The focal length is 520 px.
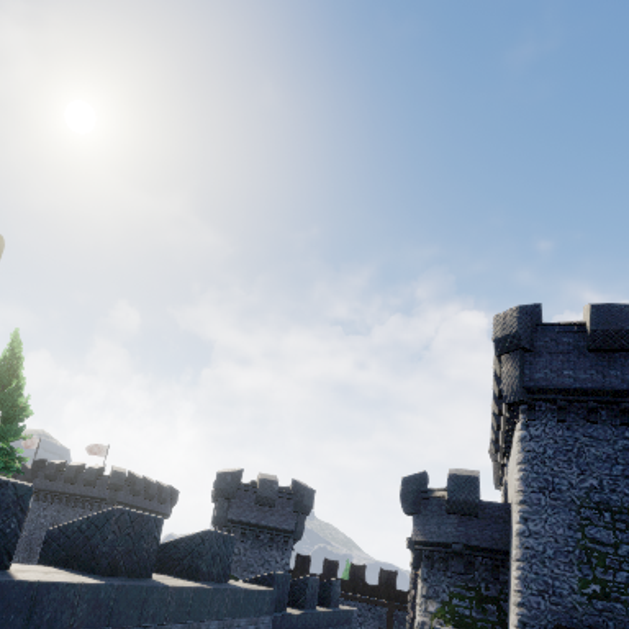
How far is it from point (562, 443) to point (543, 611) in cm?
613

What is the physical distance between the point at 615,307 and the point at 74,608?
21771 millimetres

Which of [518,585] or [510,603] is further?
[510,603]

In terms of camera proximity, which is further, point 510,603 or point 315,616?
point 510,603

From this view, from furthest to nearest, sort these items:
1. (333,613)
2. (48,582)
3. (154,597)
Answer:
(333,613), (154,597), (48,582)

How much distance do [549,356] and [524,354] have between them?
2.82ft

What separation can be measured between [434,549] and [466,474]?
4.02 metres

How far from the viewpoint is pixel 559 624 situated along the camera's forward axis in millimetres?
17730

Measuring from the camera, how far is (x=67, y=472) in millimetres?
47078

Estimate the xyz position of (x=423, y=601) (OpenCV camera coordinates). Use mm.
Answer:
(5241, 14117, 24693)

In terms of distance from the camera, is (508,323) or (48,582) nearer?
(48,582)

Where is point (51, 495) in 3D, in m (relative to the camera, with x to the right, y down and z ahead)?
(-26.12, 18.02, 47.14)

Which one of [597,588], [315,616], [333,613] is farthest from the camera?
[597,588]

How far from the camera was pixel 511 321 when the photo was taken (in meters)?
22.7

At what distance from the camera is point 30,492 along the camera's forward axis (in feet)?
18.4

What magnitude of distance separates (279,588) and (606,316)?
1621cm

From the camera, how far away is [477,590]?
2305 cm

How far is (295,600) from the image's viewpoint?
1494cm

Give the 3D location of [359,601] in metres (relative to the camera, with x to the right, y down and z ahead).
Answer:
(2.89, 18.90, 32.59)

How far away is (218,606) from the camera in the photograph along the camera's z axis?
8588 millimetres

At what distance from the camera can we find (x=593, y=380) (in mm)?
21108

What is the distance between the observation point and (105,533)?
693 centimetres

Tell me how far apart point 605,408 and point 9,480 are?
21119 millimetres
